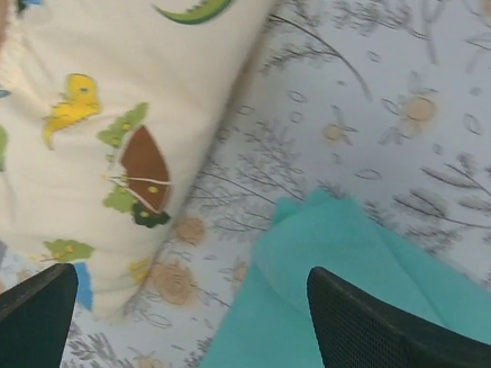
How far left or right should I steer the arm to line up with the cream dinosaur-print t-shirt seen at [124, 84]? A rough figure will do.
4 cm left

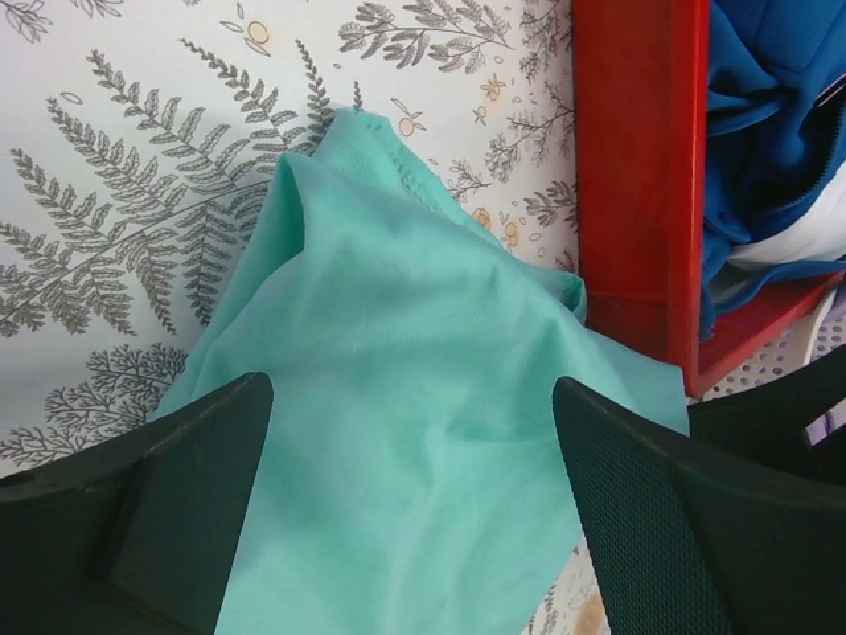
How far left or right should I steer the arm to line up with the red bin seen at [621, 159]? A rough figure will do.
12 cm right

